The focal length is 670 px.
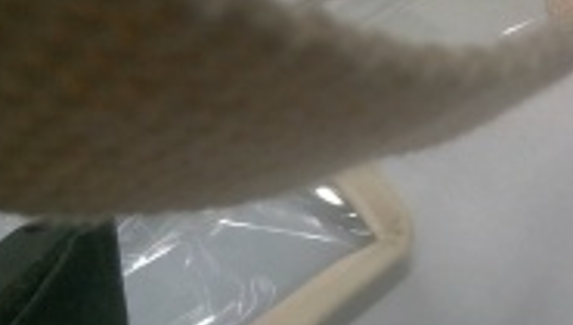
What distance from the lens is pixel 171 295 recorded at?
0.155 meters

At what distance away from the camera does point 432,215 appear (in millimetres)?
184

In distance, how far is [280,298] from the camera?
6.18 inches

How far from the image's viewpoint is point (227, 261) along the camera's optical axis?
16.2 cm

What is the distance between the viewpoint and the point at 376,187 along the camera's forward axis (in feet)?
0.610

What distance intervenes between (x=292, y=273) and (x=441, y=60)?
0.135m

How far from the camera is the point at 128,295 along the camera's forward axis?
6.05 inches

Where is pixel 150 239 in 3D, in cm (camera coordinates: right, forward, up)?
(-3.2, 16.3, -1.9)

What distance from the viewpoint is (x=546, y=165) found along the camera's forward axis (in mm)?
203

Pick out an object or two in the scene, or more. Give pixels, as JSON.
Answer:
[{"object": "webbing strap", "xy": [13, 63]}]

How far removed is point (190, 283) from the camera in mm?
157

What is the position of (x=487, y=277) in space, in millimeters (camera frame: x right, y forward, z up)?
(54, 173, -31)
